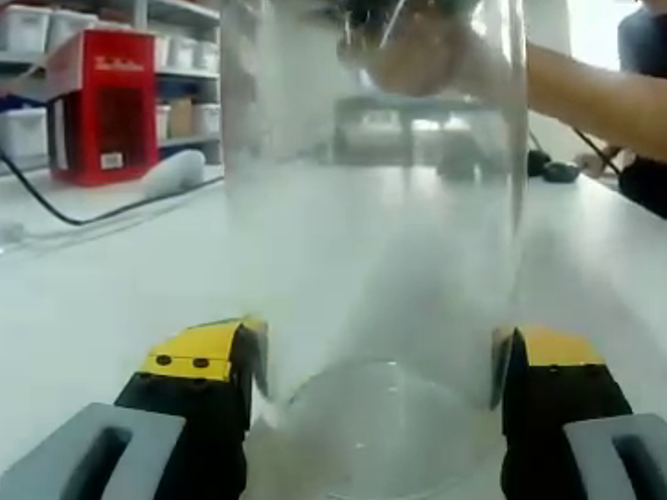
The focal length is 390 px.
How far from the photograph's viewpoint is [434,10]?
6.2 cm

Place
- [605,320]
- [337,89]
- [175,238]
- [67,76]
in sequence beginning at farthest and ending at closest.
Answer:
1. [67,76]
2. [175,238]
3. [605,320]
4. [337,89]

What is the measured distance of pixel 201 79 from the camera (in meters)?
2.895

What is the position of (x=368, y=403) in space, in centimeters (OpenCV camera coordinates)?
(0.7, 3.6, 8.6)

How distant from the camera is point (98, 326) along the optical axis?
18.2cm

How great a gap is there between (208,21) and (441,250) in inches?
141.56

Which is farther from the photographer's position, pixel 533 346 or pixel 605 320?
pixel 605 320

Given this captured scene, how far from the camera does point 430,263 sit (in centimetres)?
7.7

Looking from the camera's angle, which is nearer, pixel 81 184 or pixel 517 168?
pixel 517 168

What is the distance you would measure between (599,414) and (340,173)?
2.96 inches

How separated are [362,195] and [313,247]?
15 millimetres

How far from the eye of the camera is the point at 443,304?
0.079 m

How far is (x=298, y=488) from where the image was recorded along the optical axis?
0.328 ft

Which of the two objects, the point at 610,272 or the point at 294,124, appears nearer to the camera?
the point at 294,124

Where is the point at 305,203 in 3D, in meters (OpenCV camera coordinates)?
(-0.005, -0.009, 0.076)

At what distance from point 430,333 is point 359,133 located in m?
0.044

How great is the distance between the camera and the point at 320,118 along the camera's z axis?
0.071 metres

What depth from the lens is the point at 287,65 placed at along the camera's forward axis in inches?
2.74

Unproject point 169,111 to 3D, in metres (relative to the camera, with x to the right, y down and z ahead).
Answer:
(-1.169, -0.919, 2.438)

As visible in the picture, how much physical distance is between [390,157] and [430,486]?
0.090 m

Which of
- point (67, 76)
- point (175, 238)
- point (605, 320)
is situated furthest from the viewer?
point (67, 76)

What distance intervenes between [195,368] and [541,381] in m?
0.082

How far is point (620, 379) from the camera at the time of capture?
12.1 cm
